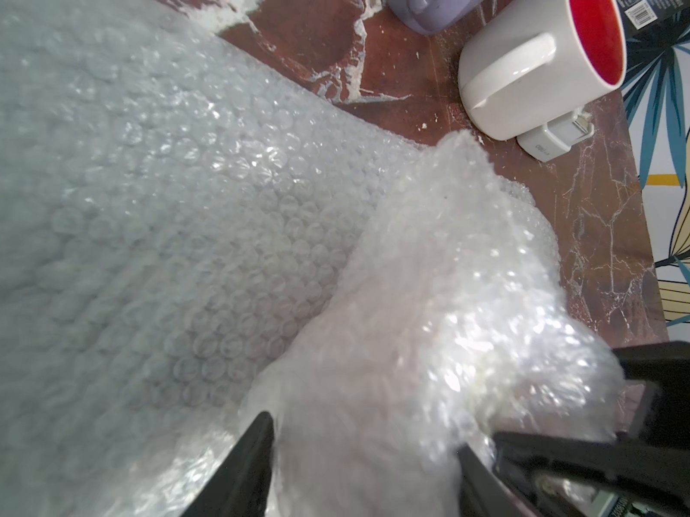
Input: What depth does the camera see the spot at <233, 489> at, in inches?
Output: 2.5 in
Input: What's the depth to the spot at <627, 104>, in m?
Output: 0.455 m
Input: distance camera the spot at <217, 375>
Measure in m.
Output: 0.130 m
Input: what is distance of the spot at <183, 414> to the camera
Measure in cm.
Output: 12.3 cm
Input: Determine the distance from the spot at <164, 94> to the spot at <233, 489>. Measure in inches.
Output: 5.7 in
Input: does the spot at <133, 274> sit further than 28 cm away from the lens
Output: No
